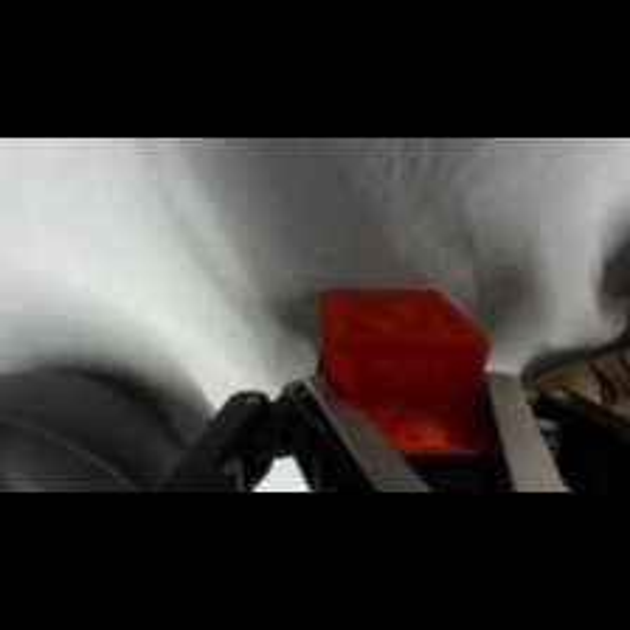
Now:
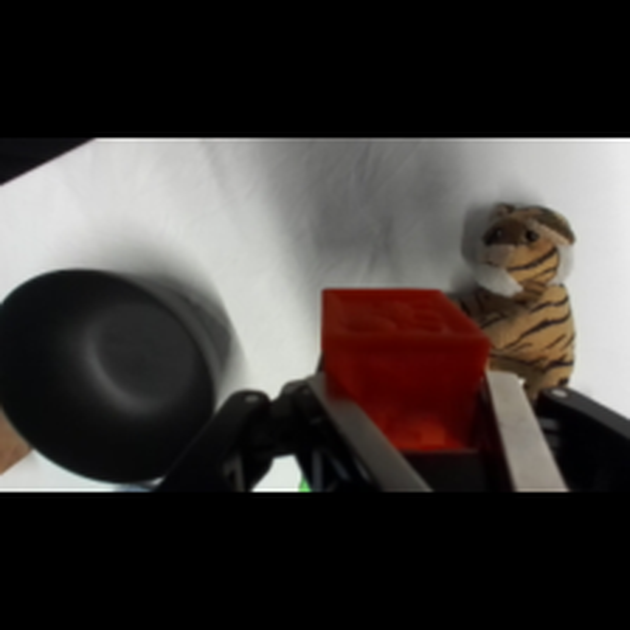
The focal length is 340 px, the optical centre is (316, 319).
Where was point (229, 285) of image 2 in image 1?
[205, 362]
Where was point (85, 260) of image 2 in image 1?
out of view
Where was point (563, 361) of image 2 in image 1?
out of view
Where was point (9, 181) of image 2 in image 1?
out of view
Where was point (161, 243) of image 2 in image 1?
[87, 306]
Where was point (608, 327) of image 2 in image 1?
out of view
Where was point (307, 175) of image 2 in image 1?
[319, 174]
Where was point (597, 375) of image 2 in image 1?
out of view
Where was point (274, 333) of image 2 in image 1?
hidden
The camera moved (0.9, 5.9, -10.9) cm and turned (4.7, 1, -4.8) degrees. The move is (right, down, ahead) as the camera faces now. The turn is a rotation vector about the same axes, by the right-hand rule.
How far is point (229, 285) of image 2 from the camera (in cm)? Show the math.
Same point in image 1: (205, 362)
Lens distortion: small
Corrected for the turn = (205, 362) rotated by (-4.7, -1, 4.8) degrees = (192, 381)
Disparity in y = 381 - 285 = 96 px
Pixels from centre = 381 - 319 = 62 px
Depth = (focal length * move down - pixels from centre * move ahead) / disparity = (340 * 5.9 - 62 * (-10.9)) / 96 = (2006 - (-675.8)) / 96 = 2681.8 / 96 = 27.9 cm
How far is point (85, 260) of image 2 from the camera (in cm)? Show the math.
Same point in image 1: out of view, so can't triangulate
Depth by eye ~ 28.4 cm
